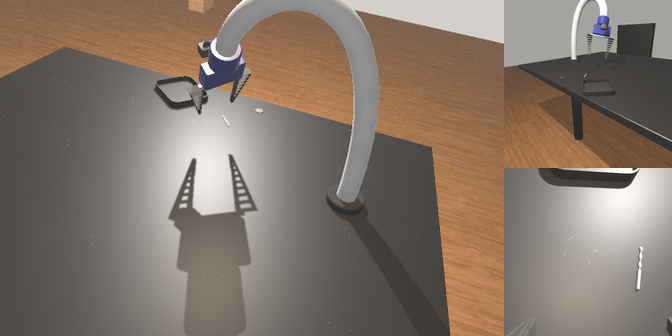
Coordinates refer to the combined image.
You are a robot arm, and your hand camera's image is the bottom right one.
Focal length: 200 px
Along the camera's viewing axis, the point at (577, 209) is 10.2 inches out.
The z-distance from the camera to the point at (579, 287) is 9.3 inches.
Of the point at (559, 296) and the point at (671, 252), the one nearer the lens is the point at (559, 296).
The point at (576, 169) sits 9.9 inches from the camera.
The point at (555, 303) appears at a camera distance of 8.9 inches.
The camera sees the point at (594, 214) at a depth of 10.3 inches.
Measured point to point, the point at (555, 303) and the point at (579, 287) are 1.2 inches apart.
